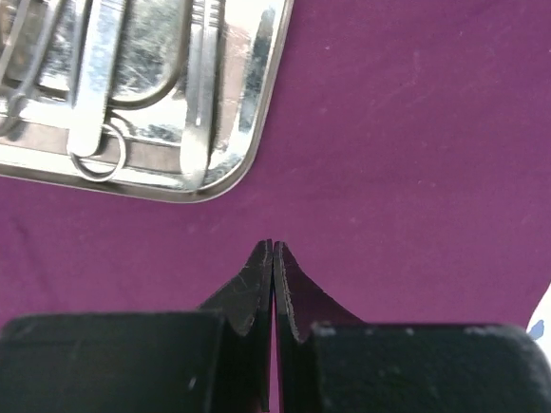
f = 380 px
- Please determine how far apart the surface at (218, 176) and the surface at (446, 306) are. I need it in m.
- Roughly 0.170 m.
- I'd like the distance from the camera to the surface at (157, 155). I need it in m.
- Roughly 0.167 m.
- Measure the straight-line distance from the surface at (290, 11) to the surface at (229, 176). I need it in m.
- Roughly 0.075 m.
- In the actual world, the surface at (157, 155) is how far from the surface at (427, 286) in m?
- Roughly 0.173 m.
